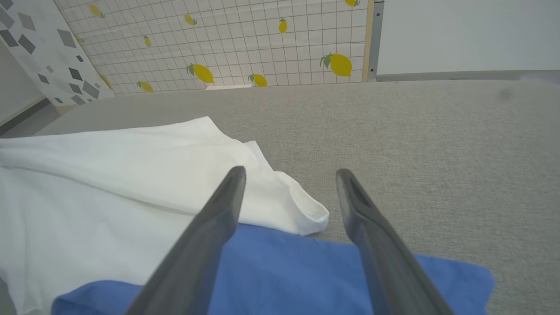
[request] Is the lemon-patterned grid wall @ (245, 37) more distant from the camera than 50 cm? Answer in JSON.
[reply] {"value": true}
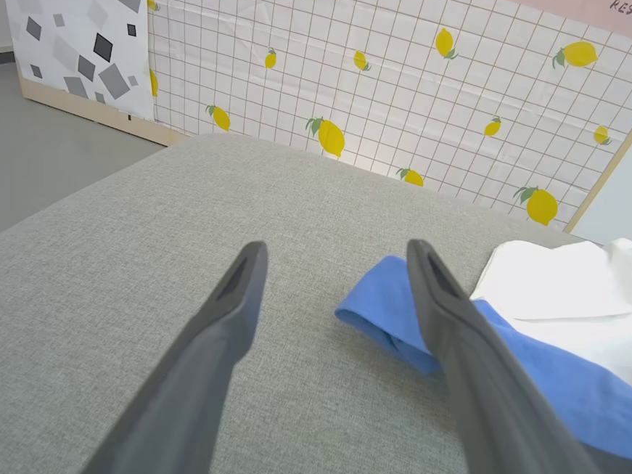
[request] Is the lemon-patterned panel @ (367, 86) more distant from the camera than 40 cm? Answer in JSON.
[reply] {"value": true}
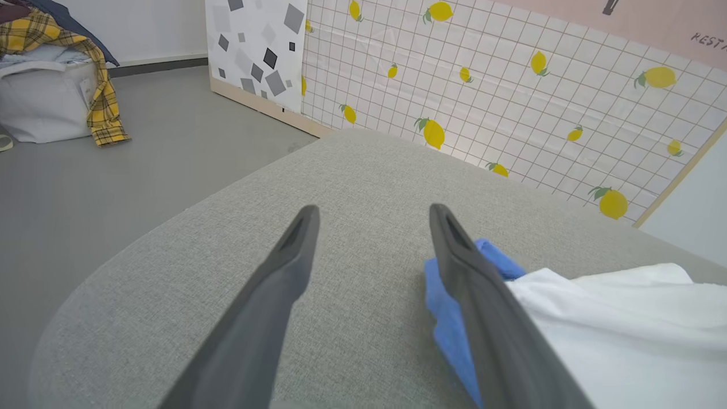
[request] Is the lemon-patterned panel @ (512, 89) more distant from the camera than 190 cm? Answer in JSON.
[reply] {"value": false}
